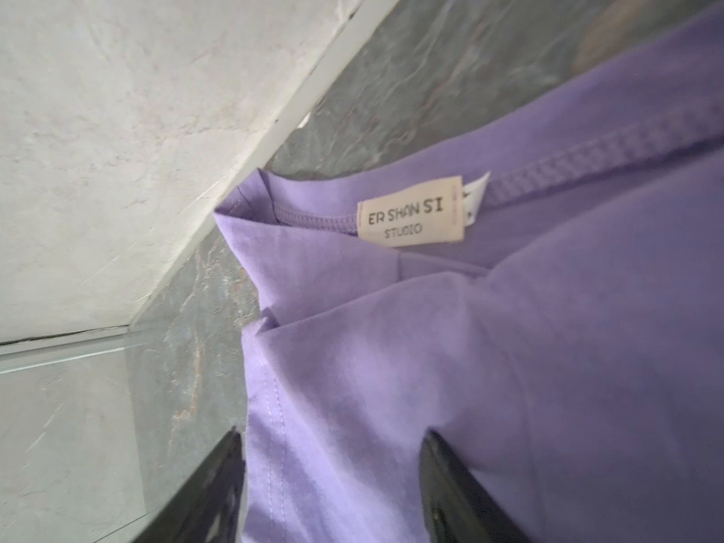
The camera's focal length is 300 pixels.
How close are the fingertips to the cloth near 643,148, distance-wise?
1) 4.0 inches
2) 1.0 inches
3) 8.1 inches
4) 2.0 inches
1
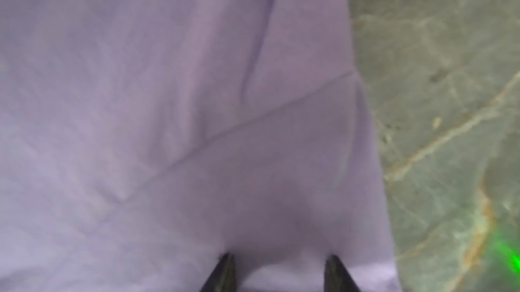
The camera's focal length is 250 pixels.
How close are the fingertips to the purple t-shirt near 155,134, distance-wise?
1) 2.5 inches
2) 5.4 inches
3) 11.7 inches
1
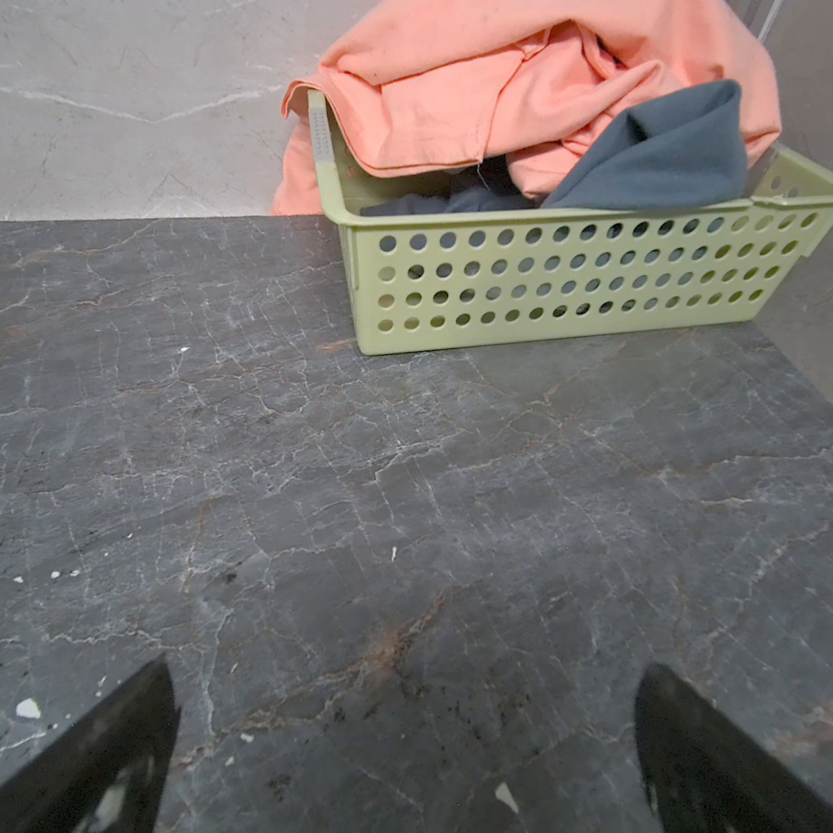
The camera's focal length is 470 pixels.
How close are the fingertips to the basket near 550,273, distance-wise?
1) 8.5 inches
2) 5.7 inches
1
